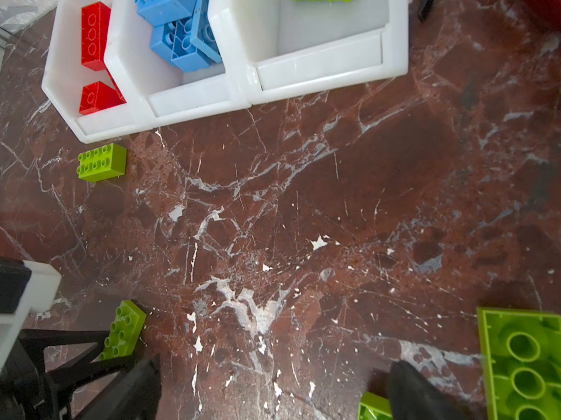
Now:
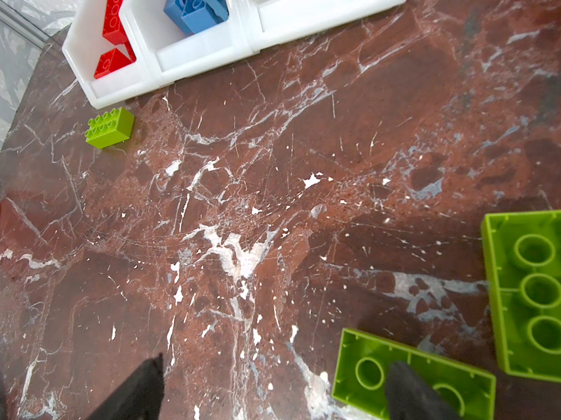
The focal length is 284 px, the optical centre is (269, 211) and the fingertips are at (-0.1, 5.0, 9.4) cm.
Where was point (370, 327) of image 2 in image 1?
[380, 389]
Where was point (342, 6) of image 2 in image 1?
[343, 72]
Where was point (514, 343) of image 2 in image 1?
out of view
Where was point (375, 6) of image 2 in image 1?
[376, 76]
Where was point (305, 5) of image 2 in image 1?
[305, 67]
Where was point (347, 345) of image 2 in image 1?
[363, 416]
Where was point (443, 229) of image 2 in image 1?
[443, 303]
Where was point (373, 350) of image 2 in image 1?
out of view
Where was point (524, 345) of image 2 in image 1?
out of view
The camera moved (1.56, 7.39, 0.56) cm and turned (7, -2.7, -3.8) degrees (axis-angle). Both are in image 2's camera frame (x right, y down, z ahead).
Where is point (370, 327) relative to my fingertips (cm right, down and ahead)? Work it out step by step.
Match in image 1: (380, 389)
Lens distortion: small
Corrected for the turn = (380, 389) rotated by (-7, 2.7, 3.8) degrees = (392, 455)
Disparity in y = 455 - 327 = 128 px
Pixels from centre = 455 - 211 = 244 px
Depth = (focal length * move down - pixels from centre * move ahead) / disparity = (284 * 7.39 - 244 * 0.56) / 128 = (2098.76 - 136.64) / 128 = 1962.12 / 128 = 15.3 cm
Right of the camera: about 5.4 cm
Down from the camera: about 5.9 cm
Offset = (right, down, depth) - fingertips = (5.4, 5.9, 15.3) - (-0.1, 5.0, 9.4) = (5.5, 0.9, 5.9) cm
Is that point where the fingertips would close? no
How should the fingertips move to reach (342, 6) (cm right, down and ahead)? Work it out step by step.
Match in image 1: (343, 72)
Lens distortion: small
Corrected for the turn = (343, 72) rotated by (-7, 2.7, 3.8) degrees = (361, 117)
Disparity in y = 117 - 6 = 111 px
Pixels from centre = 117 - 211 = -94 px
Depth = (focal length * move down - pixels from centre * move ahead) / disparity = (284 * 7.39 - (-94) * 0.56) / 111 = (2098.76 - (-52.64)) / 111 = 2151.4 / 111 = 19.4 cm
Right of the camera: about 5.0 cm
Down from the camera: about -13.2 cm
Offset = (right, down, depth) - fingertips = (5.0, -13.2, 19.4) - (-0.1, 5.0, 9.4) = (5.1, -18.2, 10.0) cm
Is that point where the fingertips would close? no
